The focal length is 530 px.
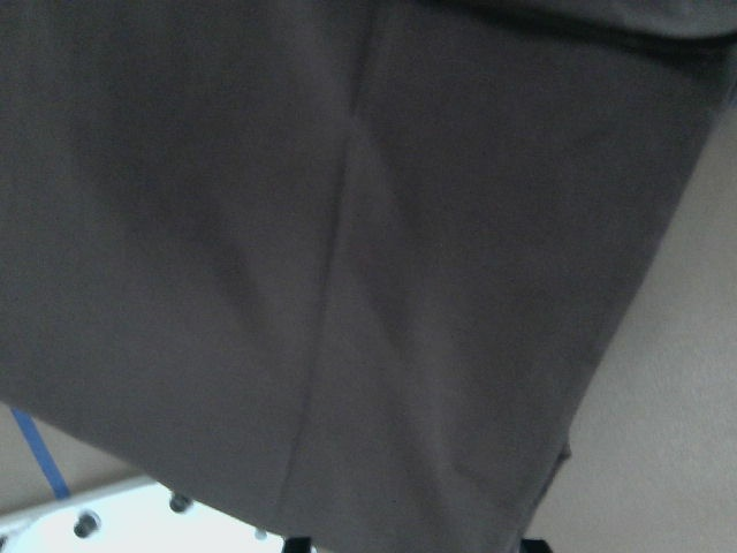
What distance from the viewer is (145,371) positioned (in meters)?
0.255

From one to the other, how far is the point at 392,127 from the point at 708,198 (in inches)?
4.89

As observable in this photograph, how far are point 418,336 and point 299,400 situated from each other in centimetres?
6.3

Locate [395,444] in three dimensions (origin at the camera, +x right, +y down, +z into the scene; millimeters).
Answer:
(11, 76, 239)

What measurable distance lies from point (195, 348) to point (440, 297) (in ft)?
0.380

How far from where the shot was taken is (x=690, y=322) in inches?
8.47

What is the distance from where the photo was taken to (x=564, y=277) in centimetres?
21.1

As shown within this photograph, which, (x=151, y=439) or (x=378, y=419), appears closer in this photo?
(x=378, y=419)

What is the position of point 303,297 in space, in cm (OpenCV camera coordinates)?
(-2.9, 1.0, 23.2)

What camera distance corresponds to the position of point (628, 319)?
219mm

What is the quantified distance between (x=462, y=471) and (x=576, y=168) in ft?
0.453

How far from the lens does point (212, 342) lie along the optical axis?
9.62 inches

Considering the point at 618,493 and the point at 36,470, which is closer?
the point at 618,493

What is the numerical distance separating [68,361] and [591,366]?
0.243 m

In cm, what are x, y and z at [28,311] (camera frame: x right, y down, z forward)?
(-16.6, 1.8, 25.8)

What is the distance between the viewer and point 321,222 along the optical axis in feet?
0.730

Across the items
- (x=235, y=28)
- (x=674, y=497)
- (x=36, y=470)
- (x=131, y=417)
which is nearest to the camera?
(x=235, y=28)

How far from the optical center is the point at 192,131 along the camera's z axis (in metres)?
0.223

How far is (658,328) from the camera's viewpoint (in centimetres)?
21.7

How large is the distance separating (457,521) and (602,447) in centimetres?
7.3

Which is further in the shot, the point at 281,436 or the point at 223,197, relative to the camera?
the point at 281,436

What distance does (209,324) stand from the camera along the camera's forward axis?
24.2cm

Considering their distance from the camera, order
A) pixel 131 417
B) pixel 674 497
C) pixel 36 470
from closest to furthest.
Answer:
1. pixel 674 497
2. pixel 131 417
3. pixel 36 470
